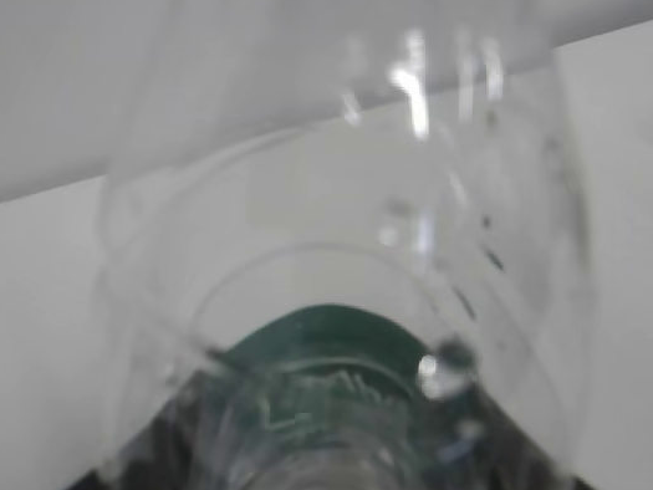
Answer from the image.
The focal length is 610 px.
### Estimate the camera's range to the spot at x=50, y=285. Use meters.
The camera is separated from the spot at x=50, y=285 by 0.240 meters.

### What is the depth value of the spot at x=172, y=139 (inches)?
The distance between the lens and the spot at x=172, y=139 is 12.3 inches.

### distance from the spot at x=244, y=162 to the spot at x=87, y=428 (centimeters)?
The spot at x=87, y=428 lies at a distance from the spot at x=244, y=162 of about 16.8 centimeters.

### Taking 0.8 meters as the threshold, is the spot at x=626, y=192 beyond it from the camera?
no

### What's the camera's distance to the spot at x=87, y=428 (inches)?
From the lens, the spot at x=87, y=428 is about 7.5 inches away.

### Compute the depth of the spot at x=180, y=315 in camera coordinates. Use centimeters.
Measured from the camera, the spot at x=180, y=315 is 23.2 centimeters away.

